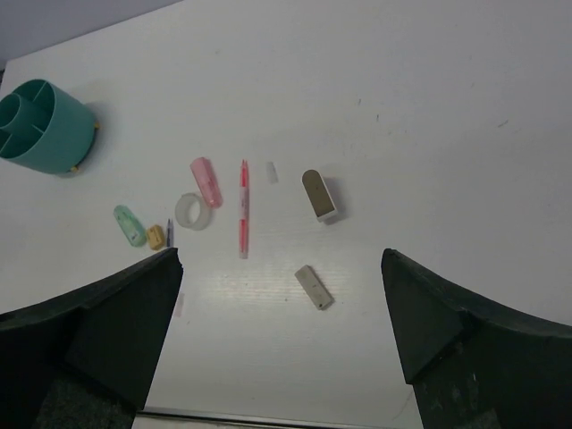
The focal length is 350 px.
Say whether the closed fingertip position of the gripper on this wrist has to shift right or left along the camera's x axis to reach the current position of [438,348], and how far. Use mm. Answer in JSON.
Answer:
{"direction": "right", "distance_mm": 44}

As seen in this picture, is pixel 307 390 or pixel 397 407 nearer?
pixel 397 407

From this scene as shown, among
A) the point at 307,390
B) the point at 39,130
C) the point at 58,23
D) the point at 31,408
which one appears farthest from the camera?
the point at 58,23

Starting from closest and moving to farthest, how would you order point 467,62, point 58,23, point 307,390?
point 307,390, point 467,62, point 58,23

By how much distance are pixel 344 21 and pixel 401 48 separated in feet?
0.340

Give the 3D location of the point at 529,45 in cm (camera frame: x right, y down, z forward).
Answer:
(28.7, -20.3, 42.2)

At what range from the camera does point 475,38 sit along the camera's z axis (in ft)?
1.466

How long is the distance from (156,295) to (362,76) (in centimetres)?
44.9

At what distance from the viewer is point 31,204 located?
655mm

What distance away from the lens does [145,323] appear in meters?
0.113

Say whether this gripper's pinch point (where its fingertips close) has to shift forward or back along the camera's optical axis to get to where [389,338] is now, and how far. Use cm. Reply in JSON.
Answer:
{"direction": "forward", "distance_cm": 24.3}

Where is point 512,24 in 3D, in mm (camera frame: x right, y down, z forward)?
(274, -235, 435)

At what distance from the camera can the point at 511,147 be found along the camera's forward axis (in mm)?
399

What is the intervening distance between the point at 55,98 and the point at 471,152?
620mm

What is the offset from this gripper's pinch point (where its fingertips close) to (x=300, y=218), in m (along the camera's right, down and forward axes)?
(0.015, -0.010, 0.315)

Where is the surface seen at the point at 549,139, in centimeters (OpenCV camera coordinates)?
(28.6, -8.1, 38.8)

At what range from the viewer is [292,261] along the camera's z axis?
454 mm

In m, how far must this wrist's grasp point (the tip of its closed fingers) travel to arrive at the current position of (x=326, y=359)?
0.305

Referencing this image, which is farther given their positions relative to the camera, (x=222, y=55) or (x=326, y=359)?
(x=222, y=55)

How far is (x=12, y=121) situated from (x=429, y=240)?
2.081ft

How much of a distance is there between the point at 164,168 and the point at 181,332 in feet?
0.840

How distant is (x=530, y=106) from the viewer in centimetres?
40.3

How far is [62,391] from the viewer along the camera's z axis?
7.4cm

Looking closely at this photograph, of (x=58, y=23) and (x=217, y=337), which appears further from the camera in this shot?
(x=58, y=23)

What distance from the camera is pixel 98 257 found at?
1.856ft

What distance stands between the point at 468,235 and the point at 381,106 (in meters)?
0.199

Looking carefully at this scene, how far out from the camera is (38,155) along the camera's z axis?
1.833ft
